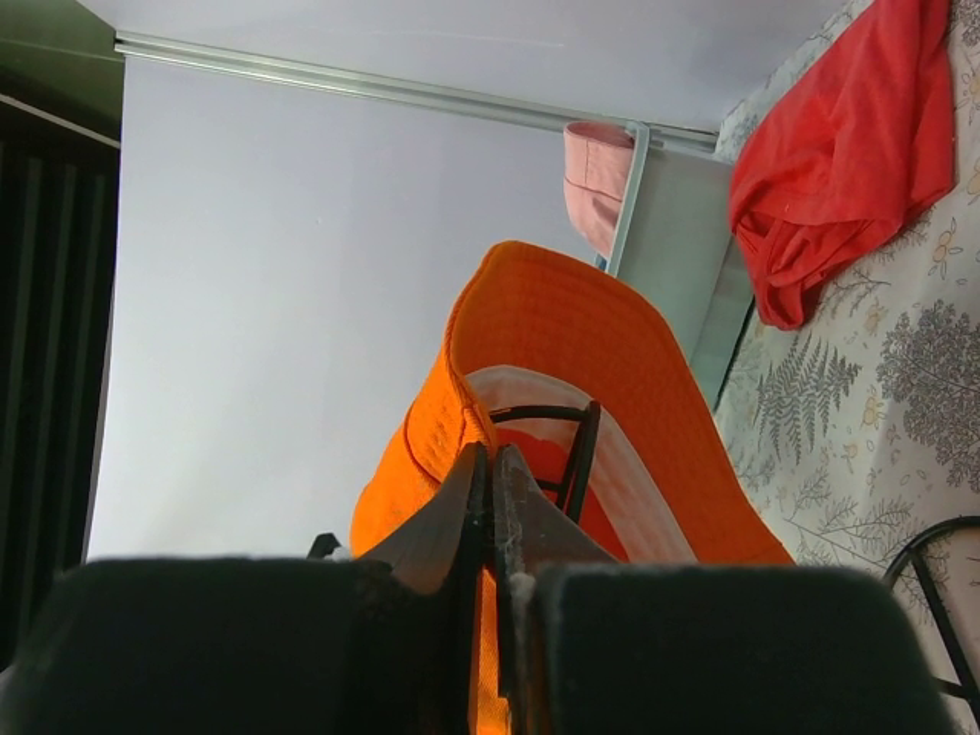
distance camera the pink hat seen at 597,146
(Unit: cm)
53.1 cm
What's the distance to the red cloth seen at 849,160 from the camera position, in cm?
35.5 cm
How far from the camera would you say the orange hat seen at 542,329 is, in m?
0.208 m
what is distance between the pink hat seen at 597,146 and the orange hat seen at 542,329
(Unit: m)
0.381 m
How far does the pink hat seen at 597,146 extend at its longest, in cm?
10.5 cm
